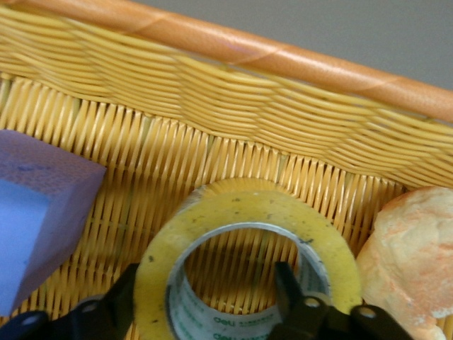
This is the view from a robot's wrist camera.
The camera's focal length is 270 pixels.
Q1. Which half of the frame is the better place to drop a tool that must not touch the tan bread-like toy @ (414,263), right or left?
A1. left

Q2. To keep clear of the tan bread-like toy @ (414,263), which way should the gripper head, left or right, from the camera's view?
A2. left

